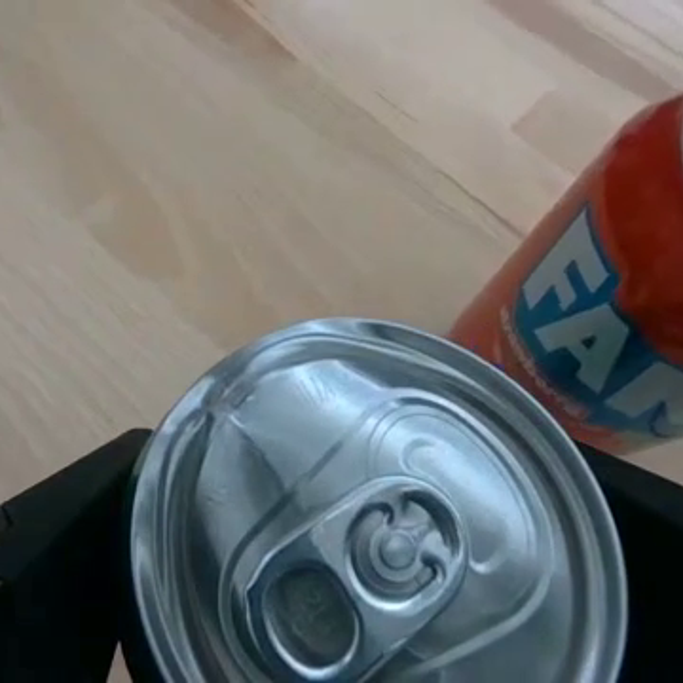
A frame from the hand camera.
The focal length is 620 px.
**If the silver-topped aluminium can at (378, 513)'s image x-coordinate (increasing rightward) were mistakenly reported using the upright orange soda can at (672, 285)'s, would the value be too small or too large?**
too large

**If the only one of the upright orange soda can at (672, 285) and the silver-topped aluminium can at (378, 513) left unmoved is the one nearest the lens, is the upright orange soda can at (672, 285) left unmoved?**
no

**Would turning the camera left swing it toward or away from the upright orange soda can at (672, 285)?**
away from

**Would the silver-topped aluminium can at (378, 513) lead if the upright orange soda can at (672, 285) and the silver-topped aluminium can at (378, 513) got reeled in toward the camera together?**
yes

